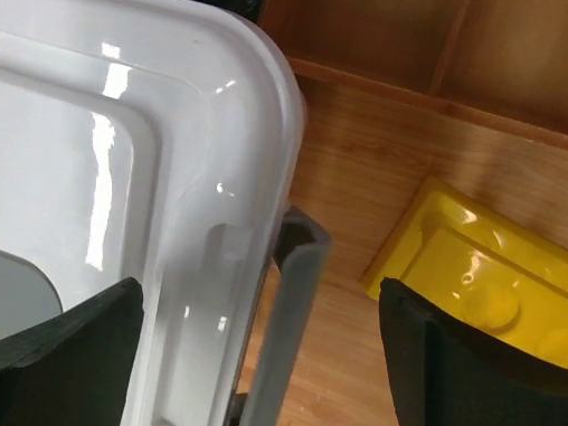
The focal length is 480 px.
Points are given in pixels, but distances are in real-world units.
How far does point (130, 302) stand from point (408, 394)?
0.252ft

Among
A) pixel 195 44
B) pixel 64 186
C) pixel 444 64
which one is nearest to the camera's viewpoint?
pixel 195 44

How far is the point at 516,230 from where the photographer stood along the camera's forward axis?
0.834 ft

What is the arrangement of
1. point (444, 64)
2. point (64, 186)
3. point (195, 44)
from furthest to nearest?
point (444, 64) → point (64, 186) → point (195, 44)

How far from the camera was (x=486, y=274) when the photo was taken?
0.849 ft

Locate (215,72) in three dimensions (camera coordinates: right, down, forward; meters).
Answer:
(-0.018, -0.037, 0.127)

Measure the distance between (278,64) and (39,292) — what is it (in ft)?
0.363

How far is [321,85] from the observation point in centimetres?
27.1

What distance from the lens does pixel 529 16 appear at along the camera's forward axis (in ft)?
0.761

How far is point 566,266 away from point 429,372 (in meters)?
0.191

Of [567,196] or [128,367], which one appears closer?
[128,367]

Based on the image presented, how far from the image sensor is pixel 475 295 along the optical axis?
0.861 feet

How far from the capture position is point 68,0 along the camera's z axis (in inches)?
5.18

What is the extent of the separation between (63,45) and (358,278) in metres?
0.212

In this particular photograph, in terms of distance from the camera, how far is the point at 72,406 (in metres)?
0.095

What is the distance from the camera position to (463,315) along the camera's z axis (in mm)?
266

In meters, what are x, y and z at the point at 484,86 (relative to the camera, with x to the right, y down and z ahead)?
(0.101, -0.064, 0.245)

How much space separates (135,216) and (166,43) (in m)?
0.050

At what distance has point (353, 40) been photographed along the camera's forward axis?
0.256 m

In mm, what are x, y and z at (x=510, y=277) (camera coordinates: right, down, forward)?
(121, 35, 256)

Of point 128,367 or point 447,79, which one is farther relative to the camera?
point 447,79

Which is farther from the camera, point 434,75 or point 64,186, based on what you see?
point 434,75

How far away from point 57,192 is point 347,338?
21.2 centimetres
